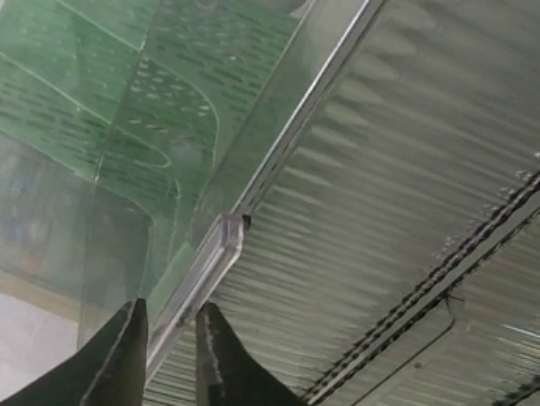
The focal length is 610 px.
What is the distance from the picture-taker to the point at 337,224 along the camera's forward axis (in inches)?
5.00

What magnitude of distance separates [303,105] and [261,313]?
5.4 centimetres

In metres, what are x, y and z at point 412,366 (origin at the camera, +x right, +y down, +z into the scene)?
(0.036, 0.042, 0.158)

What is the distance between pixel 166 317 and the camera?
143 millimetres

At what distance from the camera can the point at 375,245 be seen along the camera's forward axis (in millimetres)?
131

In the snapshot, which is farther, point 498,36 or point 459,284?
point 459,284

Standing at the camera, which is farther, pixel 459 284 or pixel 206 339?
pixel 459 284

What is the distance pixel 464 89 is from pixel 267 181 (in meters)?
0.038

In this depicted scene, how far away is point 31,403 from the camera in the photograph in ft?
0.261

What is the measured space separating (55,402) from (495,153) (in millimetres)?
88

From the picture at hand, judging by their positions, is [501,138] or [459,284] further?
[459,284]

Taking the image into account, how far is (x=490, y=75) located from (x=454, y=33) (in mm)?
10

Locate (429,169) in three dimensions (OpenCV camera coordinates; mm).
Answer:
(30, -6, 120)

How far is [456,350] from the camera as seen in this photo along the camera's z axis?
15.2 centimetres

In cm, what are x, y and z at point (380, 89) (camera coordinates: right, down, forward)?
(1.9, -1.9, 10.9)

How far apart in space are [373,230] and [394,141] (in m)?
0.021

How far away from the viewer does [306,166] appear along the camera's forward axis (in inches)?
4.64

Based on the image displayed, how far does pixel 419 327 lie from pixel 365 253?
0.090 ft

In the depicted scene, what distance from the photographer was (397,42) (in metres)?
0.105

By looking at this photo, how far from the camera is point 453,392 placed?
0.167 m

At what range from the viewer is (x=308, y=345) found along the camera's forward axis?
6.03 inches
